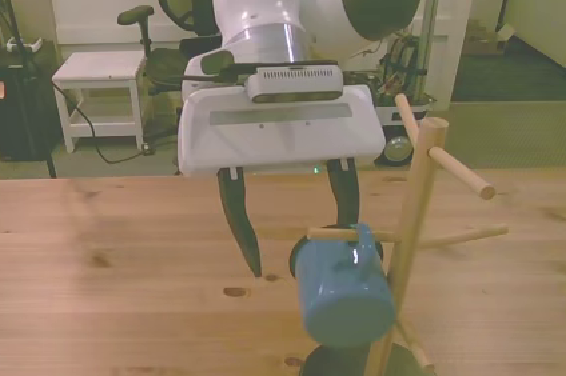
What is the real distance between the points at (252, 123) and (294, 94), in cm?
5.2
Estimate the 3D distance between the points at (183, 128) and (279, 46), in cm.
11.9
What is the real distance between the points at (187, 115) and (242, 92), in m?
0.058
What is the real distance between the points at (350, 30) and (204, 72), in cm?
16.9
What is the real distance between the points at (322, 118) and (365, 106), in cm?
4.7
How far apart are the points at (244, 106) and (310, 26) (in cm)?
13.2
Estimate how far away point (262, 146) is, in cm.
48.7
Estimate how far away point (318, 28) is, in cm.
55.0
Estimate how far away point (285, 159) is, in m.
0.520
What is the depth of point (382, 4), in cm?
50.7
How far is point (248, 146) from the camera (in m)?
0.485
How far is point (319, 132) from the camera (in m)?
0.501
